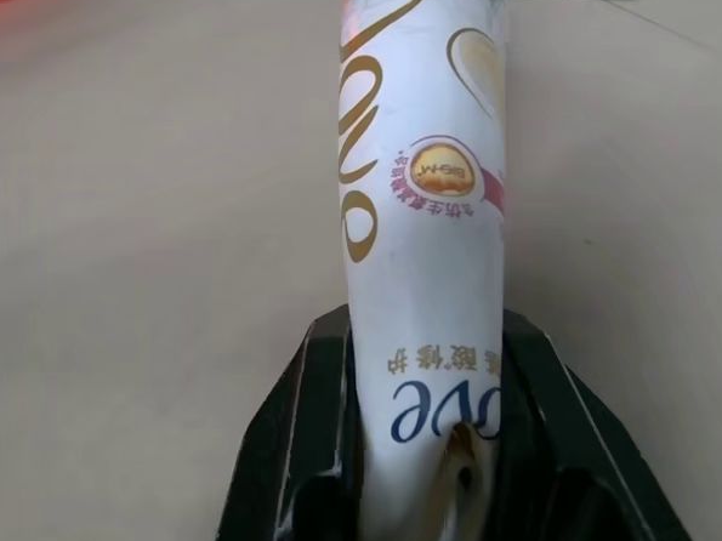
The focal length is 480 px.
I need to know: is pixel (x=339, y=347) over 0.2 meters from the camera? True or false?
false
